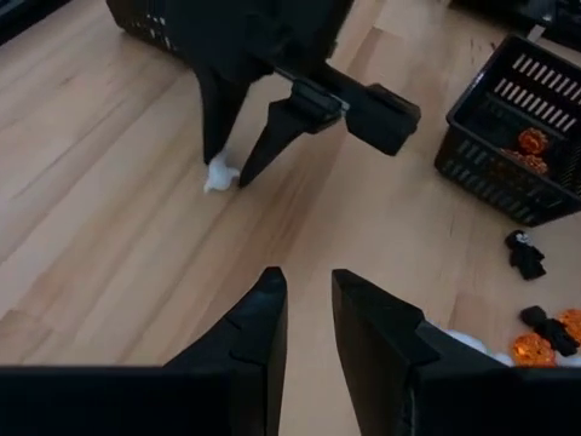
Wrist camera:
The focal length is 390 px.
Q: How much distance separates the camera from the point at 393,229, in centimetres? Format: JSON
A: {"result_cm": 27.7}
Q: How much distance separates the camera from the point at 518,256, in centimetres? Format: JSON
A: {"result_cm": 27.6}
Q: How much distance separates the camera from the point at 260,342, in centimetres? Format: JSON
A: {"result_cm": 6.6}
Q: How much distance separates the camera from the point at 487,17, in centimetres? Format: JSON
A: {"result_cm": 45.9}
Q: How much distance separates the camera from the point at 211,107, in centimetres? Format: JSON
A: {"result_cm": 24.1}
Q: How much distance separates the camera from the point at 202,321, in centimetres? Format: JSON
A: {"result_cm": 21.9}
